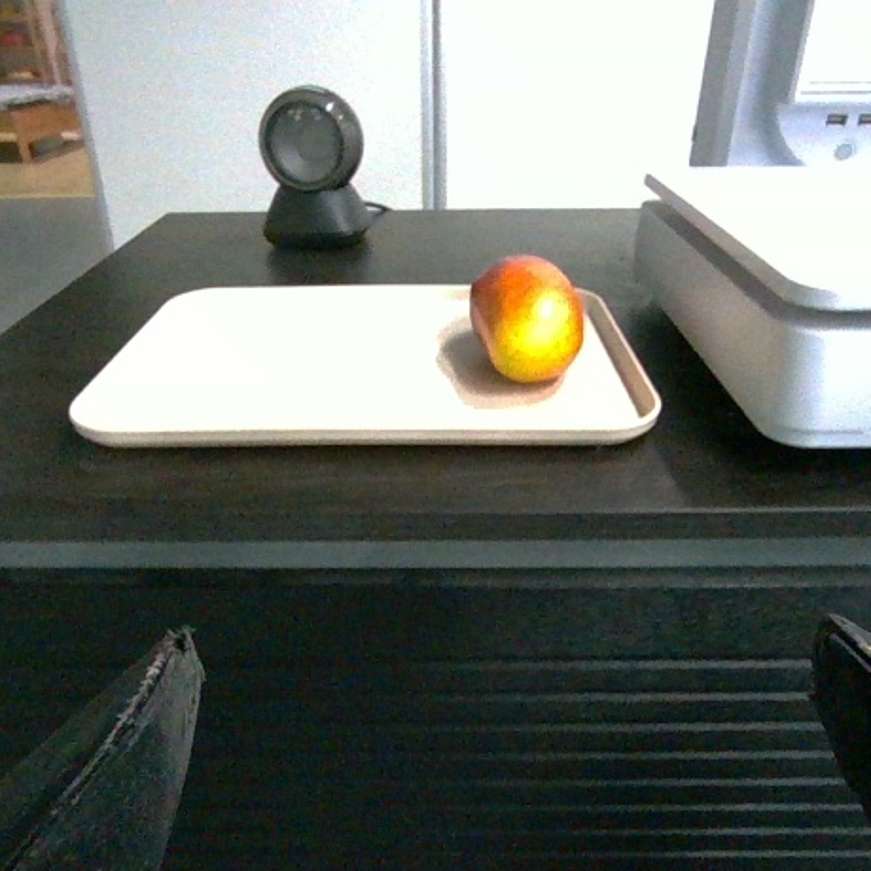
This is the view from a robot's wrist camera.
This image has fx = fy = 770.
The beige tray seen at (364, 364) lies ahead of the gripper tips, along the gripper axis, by 355 mm.
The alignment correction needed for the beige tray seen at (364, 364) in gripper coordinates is 49 mm left and 109 mm down.
